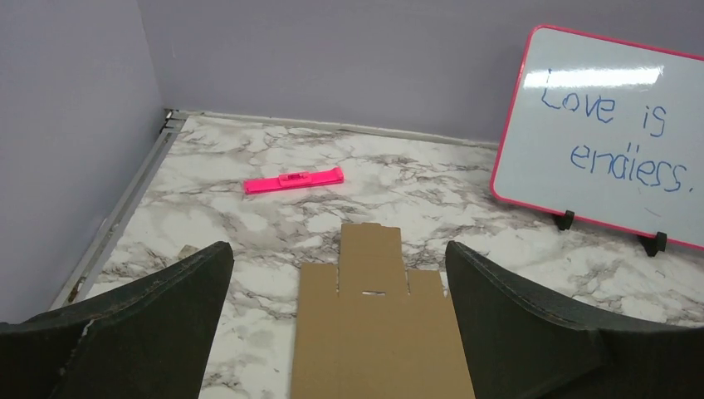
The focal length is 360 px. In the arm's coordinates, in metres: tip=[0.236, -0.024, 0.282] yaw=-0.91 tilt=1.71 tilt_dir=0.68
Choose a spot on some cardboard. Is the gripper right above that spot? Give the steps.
Cardboard: at (377, 348)
Going straight down, the gripper lands: below the image
Error right in the image ≈ 0.075 m
Error up in the image ≈ 0.094 m
Image right, in the arm's axes = (cos(yaw), sin(yaw)) = (cos(-0.91), sin(-0.91)) = (0.614, -0.790)
Image up, in the arm's axes = (-sin(yaw), cos(yaw)) = (0.790, 0.614)
Move = error right × image right + error up × image up = 0.075 × (0.614, -0.790) + 0.094 × (0.790, 0.614) = (0.120, -0.002) m
Goal = tip + move = (0.236, -0.024) + (0.120, -0.002) = (0.356, -0.026) m
Length of the move = √(0.120² + (-0.002)²) = 0.120 m
Lined up (within 0.02 m)? 0.120 ≥ 0.02, so no
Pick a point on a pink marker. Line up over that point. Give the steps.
Pink marker: at (304, 179)
Going straight down, the gripper lands: below the image
Error right in the image ≈ -0.034 m
Error up in the image ≈ 0.360 m
Image right, in the arm's axes = (cos(yaw), sin(yaw)) = (cos(-0.91), sin(-0.91)) = (0.614, -0.790)
Image up, in the arm's axes = (-sin(yaw), cos(yaw)) = (0.790, 0.614)
Move = error right × image right + error up × image up = -0.034 × (0.614, -0.790) + 0.360 × (0.790, 0.614) = (0.264, 0.248) m
Goal = tip + move = (0.236, -0.024) + (0.264, 0.248) = (0.500, 0.224) m
Length of the move = √(0.264² + 0.248²) = 0.362 m
Lined up before the move (within 0.02 m)? 0.362 ≥ 0.02, so no
